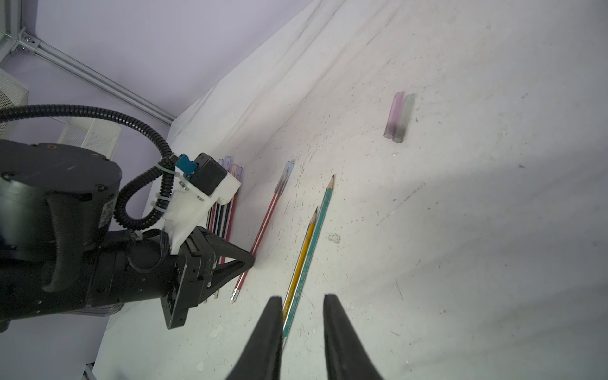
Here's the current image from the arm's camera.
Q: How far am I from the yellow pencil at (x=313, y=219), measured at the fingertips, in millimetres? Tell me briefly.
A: That's about 151 mm.
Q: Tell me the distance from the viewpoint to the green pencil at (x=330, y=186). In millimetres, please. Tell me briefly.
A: Depth: 246 mm.
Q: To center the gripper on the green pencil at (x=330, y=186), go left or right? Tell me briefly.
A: right
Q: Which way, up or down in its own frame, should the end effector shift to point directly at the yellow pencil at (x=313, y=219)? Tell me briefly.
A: Go down.
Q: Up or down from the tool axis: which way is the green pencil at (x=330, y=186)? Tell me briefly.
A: Move the gripper down.
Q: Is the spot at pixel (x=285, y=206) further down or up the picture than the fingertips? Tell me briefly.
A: The spot at pixel (x=285, y=206) is further up in the picture.
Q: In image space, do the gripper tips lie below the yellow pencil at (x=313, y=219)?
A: Yes.
